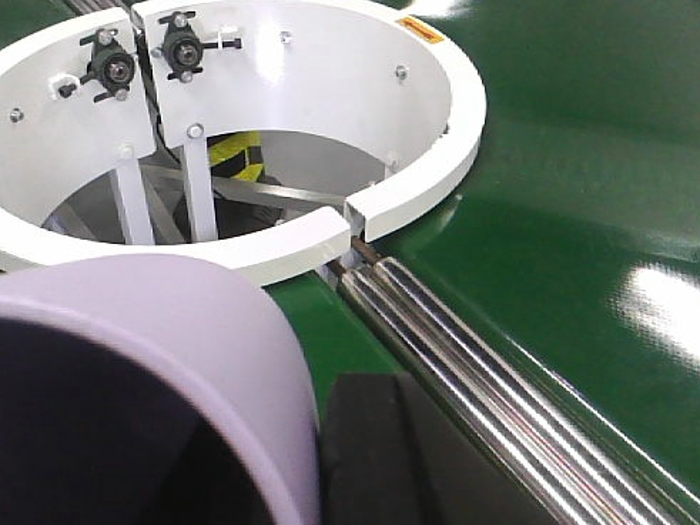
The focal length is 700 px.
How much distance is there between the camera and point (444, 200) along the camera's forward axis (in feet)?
2.440

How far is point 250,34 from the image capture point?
3.403ft

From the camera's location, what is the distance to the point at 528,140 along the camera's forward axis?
829 mm

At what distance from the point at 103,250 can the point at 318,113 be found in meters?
0.568

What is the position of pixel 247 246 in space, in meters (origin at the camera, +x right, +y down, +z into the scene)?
(-0.092, -0.015, 0.627)

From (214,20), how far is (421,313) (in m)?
0.610

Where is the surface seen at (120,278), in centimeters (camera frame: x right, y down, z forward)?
(-3.6, 0.3, 10.7)

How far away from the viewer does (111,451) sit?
149 mm

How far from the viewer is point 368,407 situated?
0.104m

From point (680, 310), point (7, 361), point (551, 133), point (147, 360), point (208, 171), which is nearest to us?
point (147, 360)

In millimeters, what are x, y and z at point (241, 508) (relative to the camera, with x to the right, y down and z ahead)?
(-13, 29, 84)

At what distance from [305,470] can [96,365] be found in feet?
0.260

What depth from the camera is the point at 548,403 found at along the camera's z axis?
0.570 metres

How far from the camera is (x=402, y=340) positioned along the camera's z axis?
608 millimetres

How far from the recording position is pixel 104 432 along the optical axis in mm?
149

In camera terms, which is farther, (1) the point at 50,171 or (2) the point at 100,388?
(1) the point at 50,171

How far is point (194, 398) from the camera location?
0.085 metres

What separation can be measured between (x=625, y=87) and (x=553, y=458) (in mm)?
569

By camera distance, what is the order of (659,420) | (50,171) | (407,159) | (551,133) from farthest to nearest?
1. (407,159)
2. (50,171)
3. (551,133)
4. (659,420)

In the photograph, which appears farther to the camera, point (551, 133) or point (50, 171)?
point (50, 171)

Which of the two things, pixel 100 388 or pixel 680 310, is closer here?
pixel 100 388

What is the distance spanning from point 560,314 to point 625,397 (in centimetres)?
9.0

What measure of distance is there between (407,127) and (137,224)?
465 millimetres
